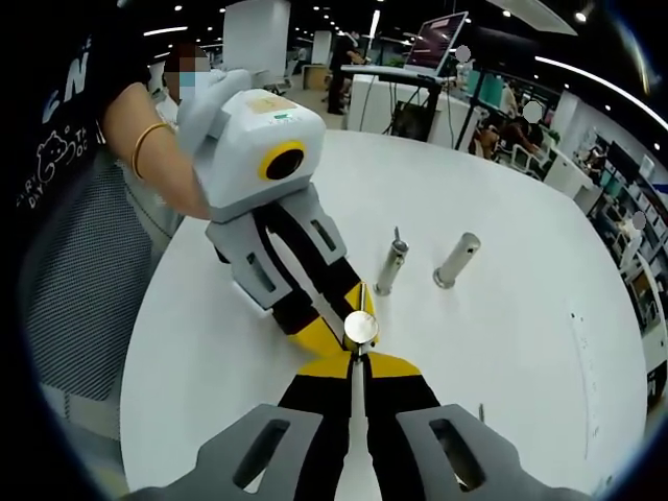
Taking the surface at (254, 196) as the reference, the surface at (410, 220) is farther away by 7 inches.
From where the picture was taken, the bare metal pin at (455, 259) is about 8 inches away.
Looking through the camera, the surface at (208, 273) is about 8 inches away.
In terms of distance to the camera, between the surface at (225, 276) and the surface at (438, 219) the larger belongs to the surface at (438, 219).
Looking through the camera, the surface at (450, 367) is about 6 inches away.
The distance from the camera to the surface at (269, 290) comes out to 5 inches.
